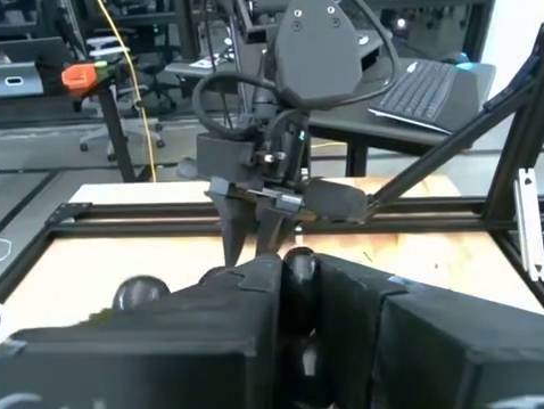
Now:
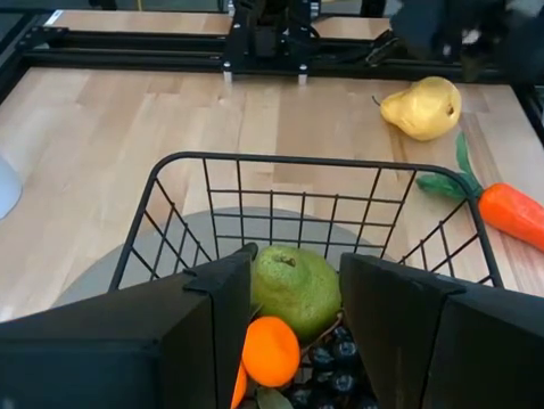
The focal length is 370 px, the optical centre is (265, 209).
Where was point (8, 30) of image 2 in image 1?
[33, 188]
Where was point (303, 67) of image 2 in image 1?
[298, 229]
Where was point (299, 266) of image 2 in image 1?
out of view
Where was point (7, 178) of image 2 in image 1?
hidden
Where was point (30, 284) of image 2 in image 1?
out of view
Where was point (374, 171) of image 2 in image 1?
hidden
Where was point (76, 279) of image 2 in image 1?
out of view
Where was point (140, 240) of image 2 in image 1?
out of view
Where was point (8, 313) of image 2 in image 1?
out of view
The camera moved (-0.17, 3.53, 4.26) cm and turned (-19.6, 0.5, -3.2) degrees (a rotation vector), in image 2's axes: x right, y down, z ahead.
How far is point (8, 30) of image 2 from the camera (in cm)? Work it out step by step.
Match in image 1: (33, 188)
Lens distortion: small
With the camera's turn undone = (33, 188) rotated by (19.6, -0.5, 3.2) degrees = (13, 38)
Disparity in y = 38 - 30 = 8 px, too small to triangulate
Depth: about 230.8 cm
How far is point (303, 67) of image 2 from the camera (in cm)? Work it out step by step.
Match in image 1: (298, 229)
Lens distortion: small
With the camera's turn undone = (298, 229) rotated by (19.6, -0.5, 3.2) degrees = (298, 101)
Disparity in y = 101 - 67 = 34 px
Pixels from centre = 101 - 209 = -108 px
Depth = (focal length * move down - pixels from centre * move ahead) / disparity = (370 * 3.53 - (-108) * 4.26) / 34 = (1306.1 - (-460.08)) / 34 = 1766.18 / 34 = 51.9 cm
